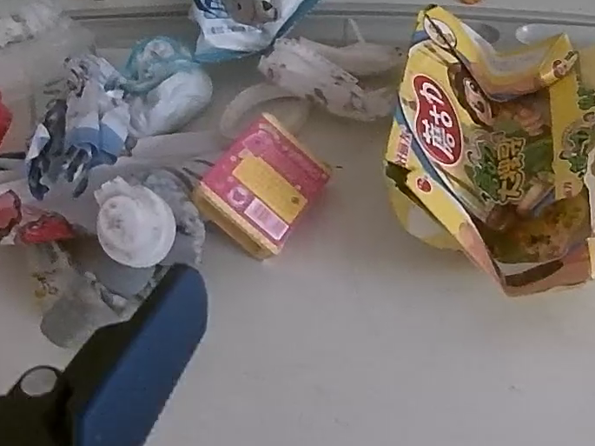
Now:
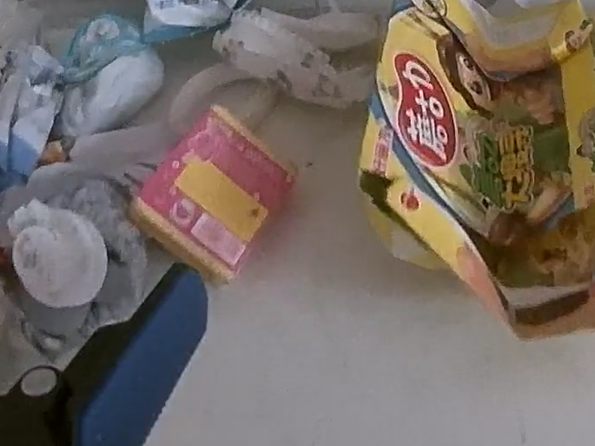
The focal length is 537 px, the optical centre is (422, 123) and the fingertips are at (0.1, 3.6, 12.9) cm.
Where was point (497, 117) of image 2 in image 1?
[496, 130]
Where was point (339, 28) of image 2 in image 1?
[365, 56]
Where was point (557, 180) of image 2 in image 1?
[542, 178]
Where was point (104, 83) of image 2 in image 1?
[164, 93]
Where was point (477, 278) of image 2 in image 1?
[475, 247]
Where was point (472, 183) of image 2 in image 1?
[473, 180]
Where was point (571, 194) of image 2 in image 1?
[553, 188]
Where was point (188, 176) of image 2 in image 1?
[244, 168]
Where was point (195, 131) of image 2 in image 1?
[247, 134]
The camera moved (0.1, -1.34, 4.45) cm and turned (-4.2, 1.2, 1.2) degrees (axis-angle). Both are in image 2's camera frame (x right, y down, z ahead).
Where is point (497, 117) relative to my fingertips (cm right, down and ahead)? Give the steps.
Same point in image 1: (496, 130)
Lens distortion: small
With the camera's turn undone = (496, 130) rotated by (4.2, -1.2, -1.2) degrees = (484, 89)
Disparity in y = 89 − 117 = -28 px
Pixels from centre = 89 − 123 = -34 px
Depth = (focal length × move down − pixels from centre × move ahead) / disparity = (537 × (-1.34) − (-34) × 4.45) / (-28) = (-719.58 − (-151.3)) / (-28) = -568.28 / (-28) = 20.3 cm
Right of the camera = (x − centre x) × depth / focal length = (497 − 422) × 20.3 / 537 = 2.8 cm
Down from the camera = (y − centre y) × depth / focal length = (117 − 123) × 20.3 / 537 = -0.2 cm
From the fingertips = (right, down, depth) − fingertips = (2.8, -0.2, 20.3) − (0.1, 3.6, 12.9) = (2.7, -3.8, 7.4) cm
Between the fingers? no
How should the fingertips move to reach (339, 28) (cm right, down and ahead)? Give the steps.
Same point in image 1: (365, 56)
Lens distortion: too large to triangulate
Depth by eye ≈ 24.1 cm
Right of the camera = (x − centre x) × depth / focal length = (339 − 422) × 24.1 / 537 = -3.7 cm
Down from the camera = (y − centre y) × depth / focal length = (28 − 123) × 24.1 / 537 = -4.3 cm
From the fingertips = (right, down, depth) − fingertips = (-3.7, -4.3, 24.1) − (0.1, 3.6, 12.9) = (-3.8, -7.9, 11.2) cm
Between the fingers? no
